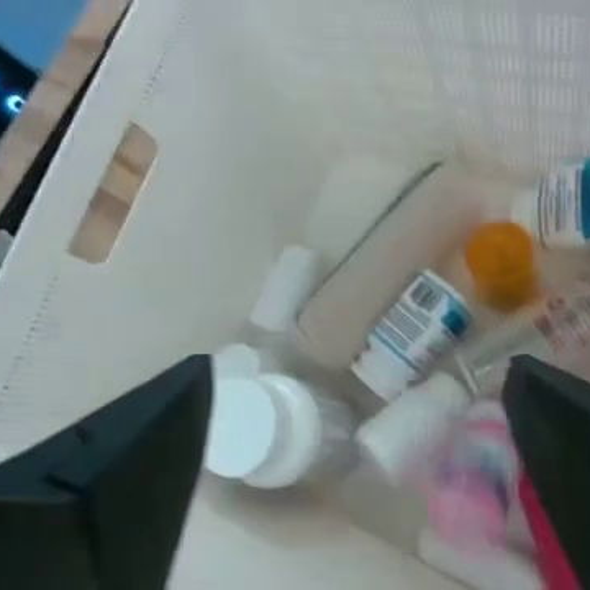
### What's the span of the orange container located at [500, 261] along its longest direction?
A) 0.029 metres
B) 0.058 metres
B

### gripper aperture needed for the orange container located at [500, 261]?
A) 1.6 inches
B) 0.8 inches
A

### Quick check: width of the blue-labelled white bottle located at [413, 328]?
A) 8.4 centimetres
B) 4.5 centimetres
B

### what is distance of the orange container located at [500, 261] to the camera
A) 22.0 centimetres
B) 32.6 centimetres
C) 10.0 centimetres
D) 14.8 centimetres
B

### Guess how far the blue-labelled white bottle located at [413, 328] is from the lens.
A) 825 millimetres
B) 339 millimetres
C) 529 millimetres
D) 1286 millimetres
B

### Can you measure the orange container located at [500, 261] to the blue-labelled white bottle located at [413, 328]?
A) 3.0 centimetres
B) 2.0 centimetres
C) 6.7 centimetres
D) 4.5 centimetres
C

